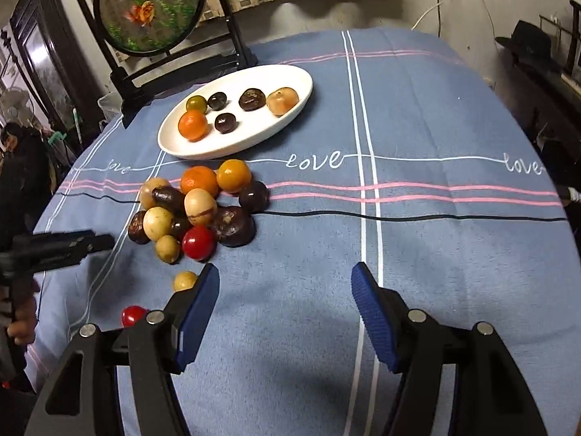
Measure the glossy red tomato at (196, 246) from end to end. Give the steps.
Real size ≈ 3.2 cm
Edges: (191, 258), (206, 227)
Apparent size = √((206 - 191)² + (258 - 227)²) = 34 px
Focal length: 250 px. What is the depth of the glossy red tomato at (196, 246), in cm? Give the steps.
Depth = focal length × real size / apparent size = 250 × 3.2 / 34 = 23.5 cm
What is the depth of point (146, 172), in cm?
35.7
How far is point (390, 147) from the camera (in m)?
0.247
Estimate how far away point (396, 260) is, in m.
0.177
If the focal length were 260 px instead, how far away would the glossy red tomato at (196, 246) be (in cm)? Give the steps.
Depth = focal length × real size / apparent size = 260 × 3.2 / 34 = 24.5 cm
